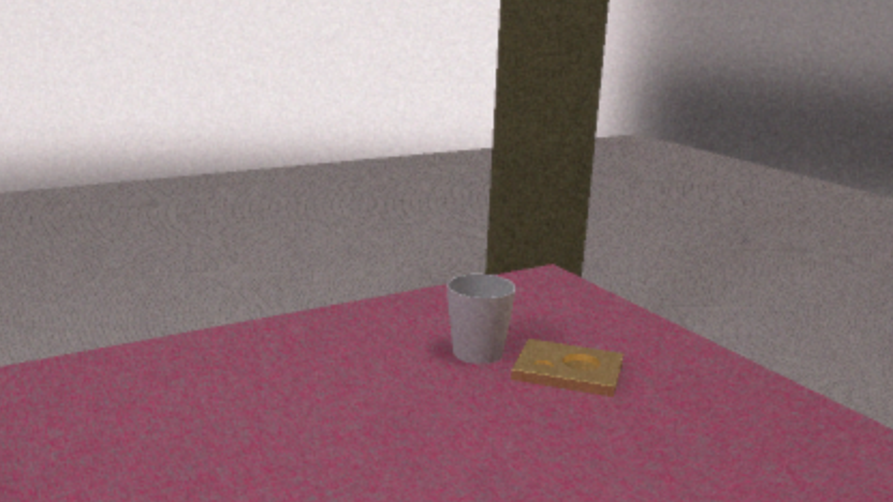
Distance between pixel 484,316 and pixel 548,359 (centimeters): 7.6
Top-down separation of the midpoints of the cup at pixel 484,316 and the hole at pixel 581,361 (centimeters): 10.3
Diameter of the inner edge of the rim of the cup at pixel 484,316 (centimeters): 6.3
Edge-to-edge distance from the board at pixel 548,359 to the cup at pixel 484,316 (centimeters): 1.8
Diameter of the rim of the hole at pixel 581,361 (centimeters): 3.6
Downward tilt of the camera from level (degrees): 19
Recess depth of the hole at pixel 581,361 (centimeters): 0.7
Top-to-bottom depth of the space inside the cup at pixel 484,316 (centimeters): 6.7
